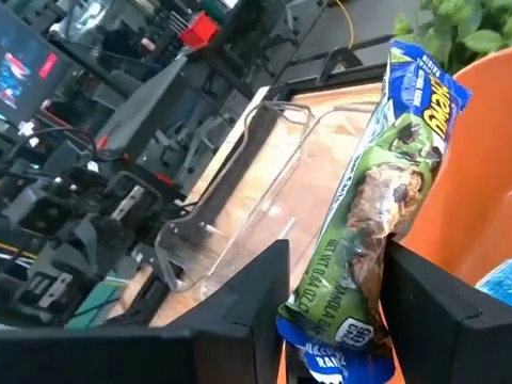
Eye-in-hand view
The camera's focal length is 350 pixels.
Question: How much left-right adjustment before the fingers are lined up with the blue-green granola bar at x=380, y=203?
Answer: Right 1.1 cm

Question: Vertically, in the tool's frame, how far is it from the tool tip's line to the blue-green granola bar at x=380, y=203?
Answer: Up 2.2 cm

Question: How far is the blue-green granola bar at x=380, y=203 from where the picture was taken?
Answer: 8.9 cm

